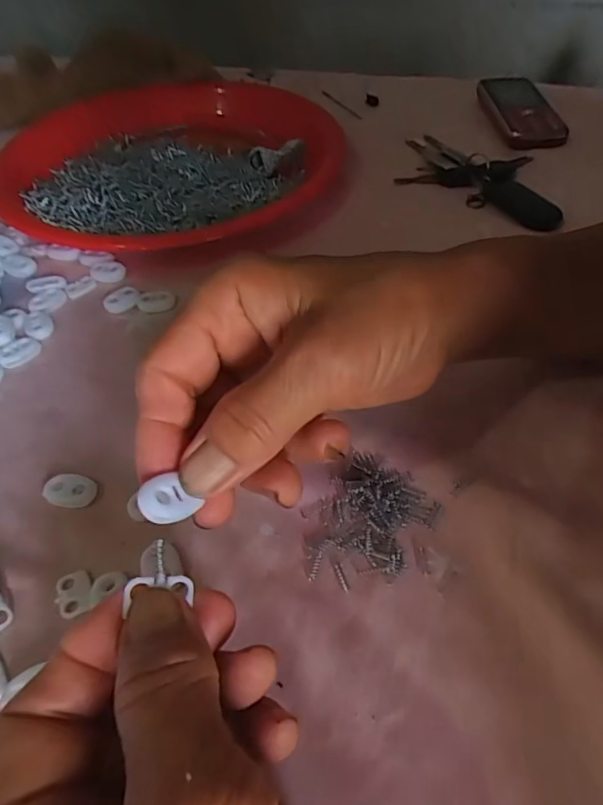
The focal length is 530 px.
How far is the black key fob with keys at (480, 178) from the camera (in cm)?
41.6
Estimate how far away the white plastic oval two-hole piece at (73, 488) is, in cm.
23.9
